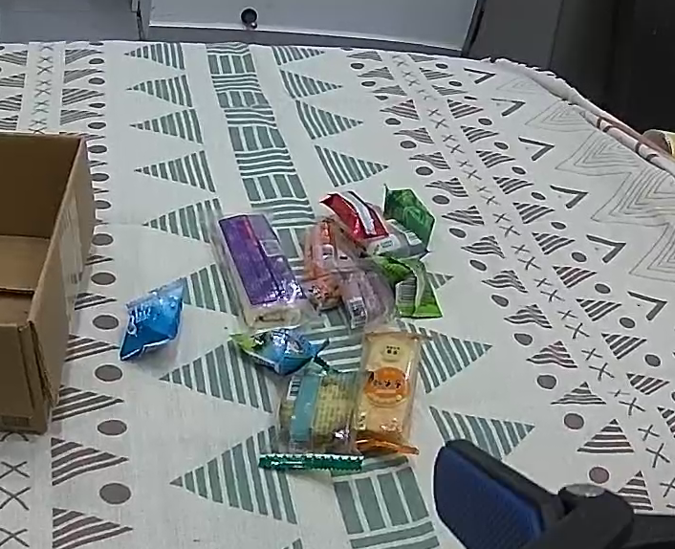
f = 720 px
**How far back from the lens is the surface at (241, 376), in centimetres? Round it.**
Around 48 centimetres.

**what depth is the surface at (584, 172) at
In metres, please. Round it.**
Estimated at 0.79 metres.

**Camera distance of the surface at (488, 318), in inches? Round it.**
The camera is 23 inches from the surface at (488, 318).

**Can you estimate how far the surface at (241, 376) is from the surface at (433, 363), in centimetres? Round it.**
Straight line: 15 centimetres.

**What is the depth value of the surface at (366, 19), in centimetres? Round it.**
That's 191 centimetres.

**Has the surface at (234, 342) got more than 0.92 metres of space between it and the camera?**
No

